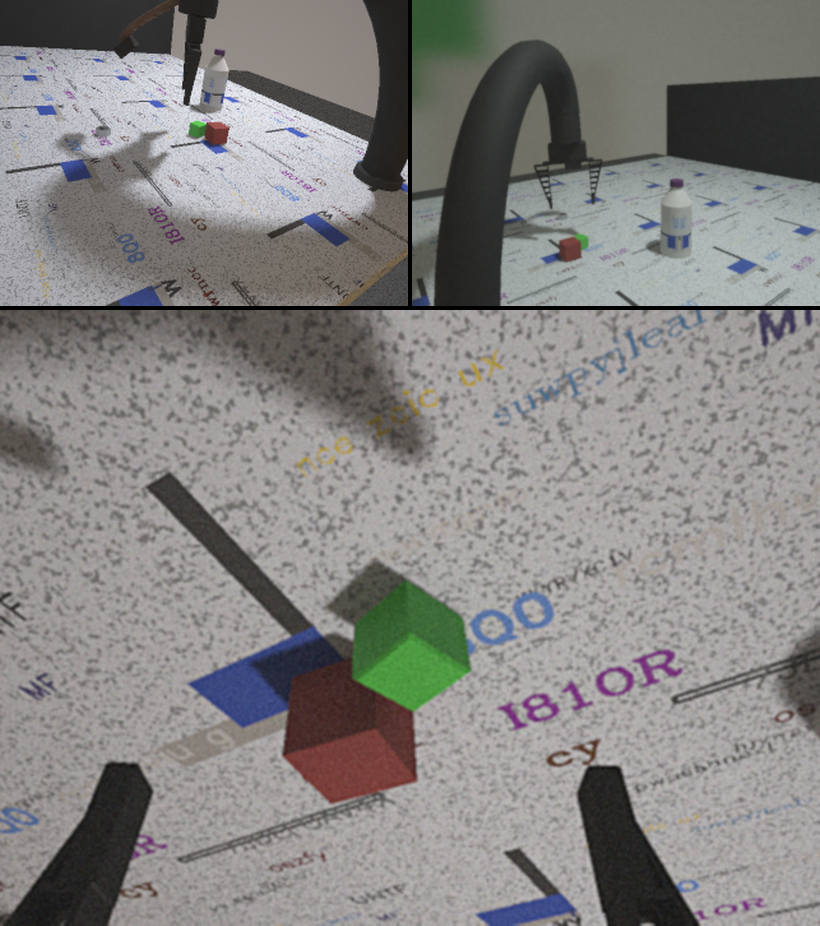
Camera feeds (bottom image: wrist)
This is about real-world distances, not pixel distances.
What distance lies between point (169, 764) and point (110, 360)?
0.615 ft

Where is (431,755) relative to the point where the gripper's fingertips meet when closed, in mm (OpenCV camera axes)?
(20, 30, 154)

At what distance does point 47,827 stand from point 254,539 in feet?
0.754

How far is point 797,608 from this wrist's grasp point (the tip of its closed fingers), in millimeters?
186

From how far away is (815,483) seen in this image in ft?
0.628

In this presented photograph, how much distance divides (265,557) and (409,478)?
56 mm

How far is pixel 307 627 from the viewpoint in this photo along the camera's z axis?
0.736ft

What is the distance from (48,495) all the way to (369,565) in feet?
0.332

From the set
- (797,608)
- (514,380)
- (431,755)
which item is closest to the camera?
(514,380)

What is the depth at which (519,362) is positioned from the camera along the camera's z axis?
6.35 inches

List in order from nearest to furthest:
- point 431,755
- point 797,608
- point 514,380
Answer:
1. point 514,380
2. point 797,608
3. point 431,755

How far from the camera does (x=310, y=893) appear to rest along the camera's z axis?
0.385 metres

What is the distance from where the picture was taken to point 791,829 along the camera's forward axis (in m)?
0.348

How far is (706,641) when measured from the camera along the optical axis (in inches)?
9.39

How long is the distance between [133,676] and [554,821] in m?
0.227

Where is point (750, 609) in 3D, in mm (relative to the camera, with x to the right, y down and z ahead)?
(126, -3, 228)

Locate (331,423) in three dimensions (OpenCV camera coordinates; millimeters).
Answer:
(-23, -55, 170)

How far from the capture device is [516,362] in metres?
0.161

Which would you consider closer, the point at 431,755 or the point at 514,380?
the point at 514,380

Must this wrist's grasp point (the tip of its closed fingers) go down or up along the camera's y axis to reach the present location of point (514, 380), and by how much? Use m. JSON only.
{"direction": "up", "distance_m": 0.098}

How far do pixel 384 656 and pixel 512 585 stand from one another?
0.053 metres

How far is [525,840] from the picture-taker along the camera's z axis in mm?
345

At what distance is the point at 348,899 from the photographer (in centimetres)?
39.2

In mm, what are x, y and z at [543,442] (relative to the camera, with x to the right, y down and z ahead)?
(39, -51, 178)
